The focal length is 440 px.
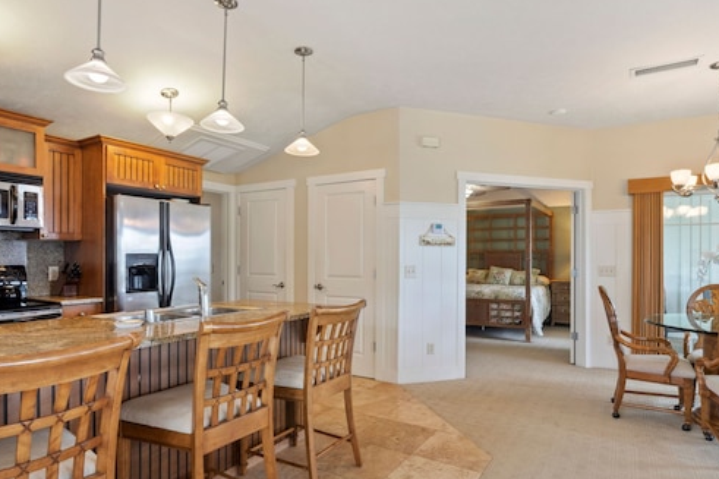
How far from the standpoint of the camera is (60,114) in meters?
3.68

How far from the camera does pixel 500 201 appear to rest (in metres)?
7.50

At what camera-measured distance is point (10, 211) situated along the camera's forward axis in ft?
11.0

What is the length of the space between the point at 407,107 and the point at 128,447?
12.0 feet

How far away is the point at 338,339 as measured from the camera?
238 cm

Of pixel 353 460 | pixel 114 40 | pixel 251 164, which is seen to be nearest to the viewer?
pixel 353 460

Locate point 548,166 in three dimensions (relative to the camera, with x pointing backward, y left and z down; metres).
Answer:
(-4.91, -2.09, -0.80)

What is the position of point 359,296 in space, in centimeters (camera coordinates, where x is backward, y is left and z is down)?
(-453, 0, 59)

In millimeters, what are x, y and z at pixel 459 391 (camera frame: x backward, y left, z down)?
(-4001, -917, 1403)

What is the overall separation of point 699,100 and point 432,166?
2.52 m

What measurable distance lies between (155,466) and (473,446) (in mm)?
1881

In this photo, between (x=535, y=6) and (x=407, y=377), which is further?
(x=407, y=377)

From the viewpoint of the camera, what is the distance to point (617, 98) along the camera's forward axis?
4.14 meters

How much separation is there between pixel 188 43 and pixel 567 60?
9.26ft

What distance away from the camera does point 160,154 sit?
168 inches

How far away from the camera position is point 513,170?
15.6ft

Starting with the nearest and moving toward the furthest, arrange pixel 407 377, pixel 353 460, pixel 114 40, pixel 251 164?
pixel 353 460, pixel 114 40, pixel 407 377, pixel 251 164

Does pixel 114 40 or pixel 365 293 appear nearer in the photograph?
pixel 114 40

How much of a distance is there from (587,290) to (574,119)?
6.16 ft

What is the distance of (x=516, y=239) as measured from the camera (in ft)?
27.8

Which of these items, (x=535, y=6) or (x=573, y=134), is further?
(x=573, y=134)

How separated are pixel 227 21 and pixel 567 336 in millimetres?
6314

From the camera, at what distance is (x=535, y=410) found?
348 cm
